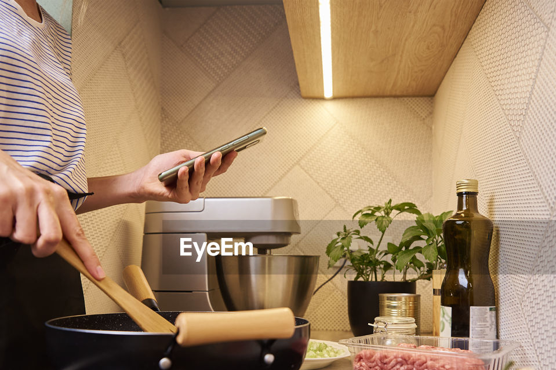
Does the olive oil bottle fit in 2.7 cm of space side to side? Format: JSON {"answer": false}
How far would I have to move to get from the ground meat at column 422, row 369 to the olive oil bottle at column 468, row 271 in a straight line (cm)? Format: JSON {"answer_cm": 23.6}
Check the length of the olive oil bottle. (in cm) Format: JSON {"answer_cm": 25.0}
